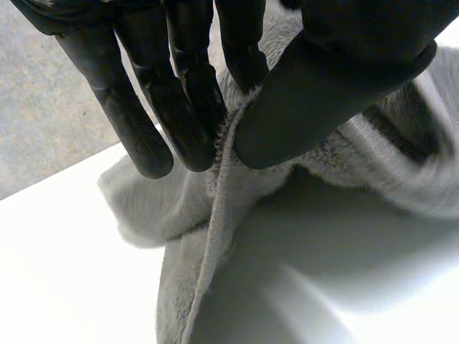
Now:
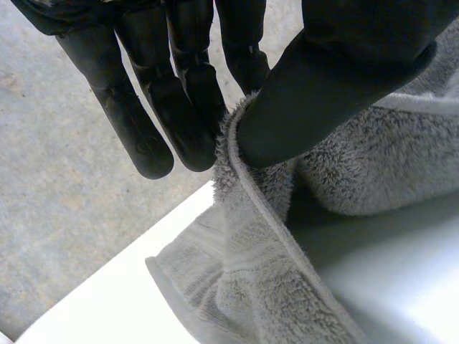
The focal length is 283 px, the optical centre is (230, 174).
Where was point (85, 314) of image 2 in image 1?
[30, 208]
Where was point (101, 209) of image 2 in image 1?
[56, 125]
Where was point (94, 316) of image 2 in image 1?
[38, 209]
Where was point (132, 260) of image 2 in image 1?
[78, 174]
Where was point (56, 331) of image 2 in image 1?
[0, 218]
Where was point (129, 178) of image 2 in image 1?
[88, 102]
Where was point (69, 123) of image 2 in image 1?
[34, 35]
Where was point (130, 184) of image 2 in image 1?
[87, 108]
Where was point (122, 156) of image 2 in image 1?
[83, 80]
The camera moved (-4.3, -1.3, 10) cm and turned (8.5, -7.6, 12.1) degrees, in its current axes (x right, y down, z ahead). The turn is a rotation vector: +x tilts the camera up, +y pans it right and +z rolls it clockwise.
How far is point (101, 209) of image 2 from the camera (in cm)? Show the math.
Same point in image 1: (56, 125)
Lens distortion: small
Without the rotation = (56, 125) rotated by (-8.5, 7.6, -12.1) degrees = (103, 200)
Shift in y = 200 − 209 = -9 px, too small to triangulate
Depth ≈ 61.5 cm
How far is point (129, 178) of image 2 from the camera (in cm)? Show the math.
Same point in image 1: (88, 102)
Lens distortion: small
Without the rotation = (88, 102) rotated by (-8.5, 7.6, -12.1) degrees = (128, 173)
Shift in y = 173 − 178 = -5 px, too small to triangulate
Depth ≈ 63.1 cm
